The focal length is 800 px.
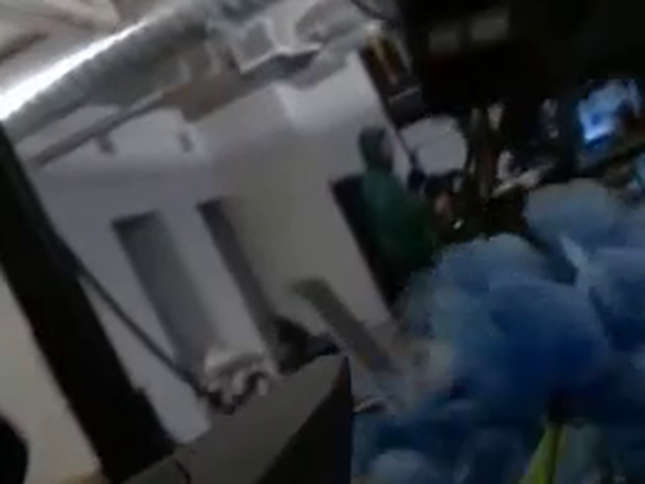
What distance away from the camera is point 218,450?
0.078 metres

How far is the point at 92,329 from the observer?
0.573 meters

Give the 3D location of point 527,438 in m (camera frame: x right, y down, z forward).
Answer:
(0.026, 0.025, 0.098)

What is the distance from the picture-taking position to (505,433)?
0.099 m

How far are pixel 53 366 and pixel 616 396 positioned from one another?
0.527 m

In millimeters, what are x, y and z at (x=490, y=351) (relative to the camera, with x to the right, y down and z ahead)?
(21, 14, 99)

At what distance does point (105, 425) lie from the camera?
568 millimetres

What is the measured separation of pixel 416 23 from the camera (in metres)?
0.315

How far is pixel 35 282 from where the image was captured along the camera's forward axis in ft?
1.871

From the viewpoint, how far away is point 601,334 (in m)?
0.094

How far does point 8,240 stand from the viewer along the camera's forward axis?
1.869ft

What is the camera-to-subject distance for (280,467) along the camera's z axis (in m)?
0.075

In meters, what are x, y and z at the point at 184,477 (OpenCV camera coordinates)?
(-0.012, 0.021, 0.073)

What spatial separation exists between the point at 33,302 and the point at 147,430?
0.113 meters
